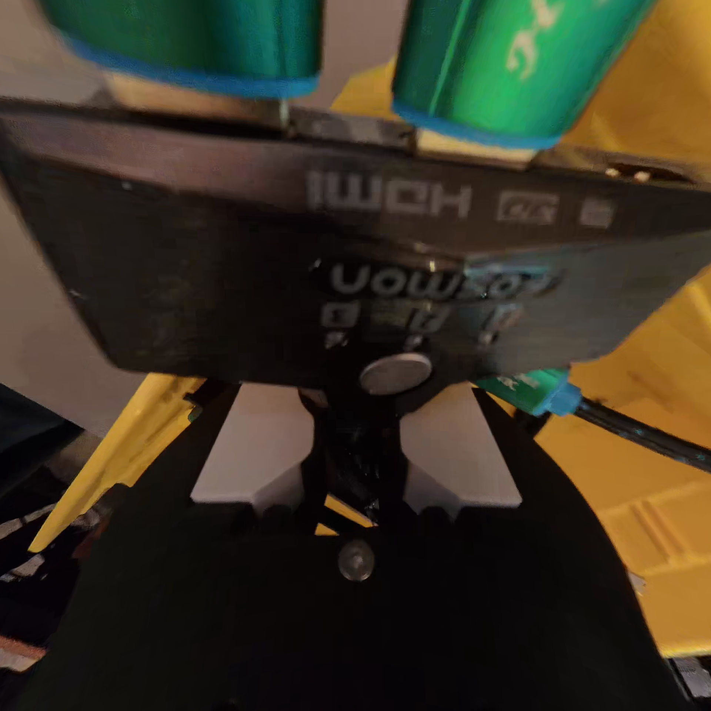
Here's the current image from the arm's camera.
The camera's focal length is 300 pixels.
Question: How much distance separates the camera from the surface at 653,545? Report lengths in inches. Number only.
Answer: 5.2

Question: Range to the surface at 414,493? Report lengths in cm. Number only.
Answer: 7.1

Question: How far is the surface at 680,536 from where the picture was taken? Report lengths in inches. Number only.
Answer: 5.1

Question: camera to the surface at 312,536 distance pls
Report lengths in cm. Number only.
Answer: 5.3

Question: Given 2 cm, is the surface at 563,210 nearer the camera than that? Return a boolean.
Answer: False

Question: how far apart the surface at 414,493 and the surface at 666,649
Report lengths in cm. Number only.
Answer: 14.7

